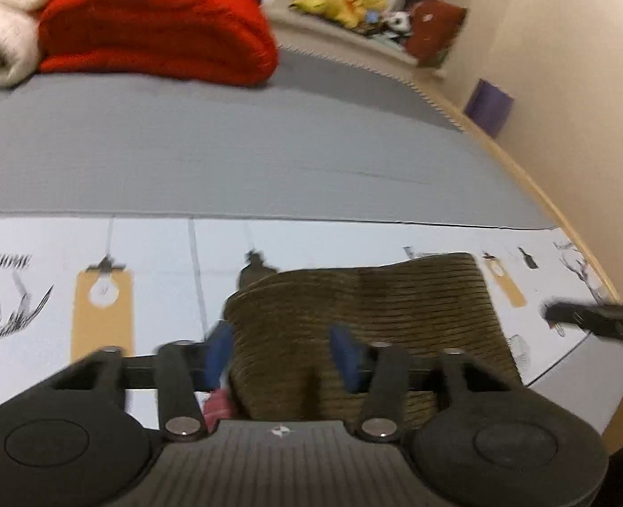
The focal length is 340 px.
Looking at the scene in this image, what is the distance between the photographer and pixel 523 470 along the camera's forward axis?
43 mm

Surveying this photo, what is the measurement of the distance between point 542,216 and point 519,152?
2.132ft

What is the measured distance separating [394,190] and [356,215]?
145mm

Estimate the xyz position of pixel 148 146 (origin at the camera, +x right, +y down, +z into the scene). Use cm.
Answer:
(-24.3, -16.1, 44.5)

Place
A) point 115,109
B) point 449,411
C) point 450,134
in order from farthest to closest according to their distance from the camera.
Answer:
point 450,134 > point 115,109 > point 449,411

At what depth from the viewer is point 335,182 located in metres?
0.543

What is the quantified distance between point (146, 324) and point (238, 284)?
4.09 inches

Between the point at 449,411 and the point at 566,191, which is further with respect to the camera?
the point at 566,191

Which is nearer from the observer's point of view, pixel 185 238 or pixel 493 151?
pixel 185 238

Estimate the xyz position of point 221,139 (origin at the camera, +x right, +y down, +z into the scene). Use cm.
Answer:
(-14.7, -19.0, 52.3)

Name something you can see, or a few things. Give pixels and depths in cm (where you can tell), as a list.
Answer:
- white printed sheet (46, 262): 26.3 cm
- folded red blanket (154, 24): 51.7 cm
- pants (374, 307)

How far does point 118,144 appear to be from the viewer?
425 millimetres

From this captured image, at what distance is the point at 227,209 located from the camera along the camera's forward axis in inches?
16.18

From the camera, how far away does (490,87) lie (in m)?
1.263

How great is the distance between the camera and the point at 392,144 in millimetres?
762

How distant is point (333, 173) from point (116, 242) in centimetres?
37.0

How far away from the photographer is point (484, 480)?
4.3 centimetres

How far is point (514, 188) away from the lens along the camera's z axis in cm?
93.5
